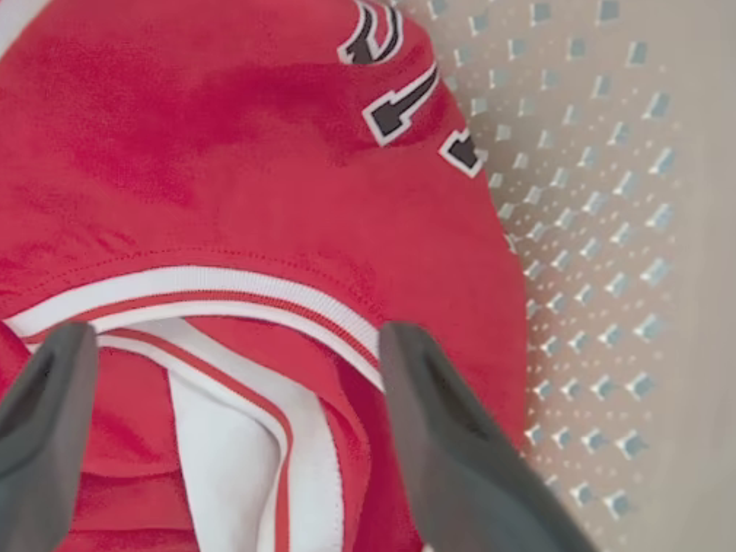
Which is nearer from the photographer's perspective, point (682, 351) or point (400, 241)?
point (682, 351)

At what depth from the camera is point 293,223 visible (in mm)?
187

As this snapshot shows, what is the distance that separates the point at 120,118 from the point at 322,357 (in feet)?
0.265

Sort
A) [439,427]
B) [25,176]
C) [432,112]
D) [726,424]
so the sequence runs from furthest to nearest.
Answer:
[432,112] > [25,176] > [726,424] > [439,427]

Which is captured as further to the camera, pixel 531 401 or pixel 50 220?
pixel 531 401

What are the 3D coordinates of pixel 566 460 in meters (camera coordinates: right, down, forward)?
(0.047, 0.045, 0.183)

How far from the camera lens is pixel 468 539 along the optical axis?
0.079 meters

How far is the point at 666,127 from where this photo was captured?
0.516 ft

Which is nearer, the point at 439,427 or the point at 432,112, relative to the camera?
the point at 439,427

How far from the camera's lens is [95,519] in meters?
0.208

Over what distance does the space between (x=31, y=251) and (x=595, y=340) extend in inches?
5.76

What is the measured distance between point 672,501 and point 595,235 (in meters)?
0.066

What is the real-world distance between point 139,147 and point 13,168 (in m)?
0.032

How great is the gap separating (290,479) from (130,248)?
2.91 inches

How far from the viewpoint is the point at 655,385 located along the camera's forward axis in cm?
15.8

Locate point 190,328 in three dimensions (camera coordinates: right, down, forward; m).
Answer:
(-0.049, 0.015, 0.192)

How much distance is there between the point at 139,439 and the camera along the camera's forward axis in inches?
7.94

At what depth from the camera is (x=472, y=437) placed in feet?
0.281

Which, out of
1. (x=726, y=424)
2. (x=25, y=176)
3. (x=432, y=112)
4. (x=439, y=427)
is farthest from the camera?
(x=432, y=112)

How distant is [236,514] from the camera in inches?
7.76

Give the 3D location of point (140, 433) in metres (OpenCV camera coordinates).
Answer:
(-0.066, 0.046, 0.201)

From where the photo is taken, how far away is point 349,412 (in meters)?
0.186

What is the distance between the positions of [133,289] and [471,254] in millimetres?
91
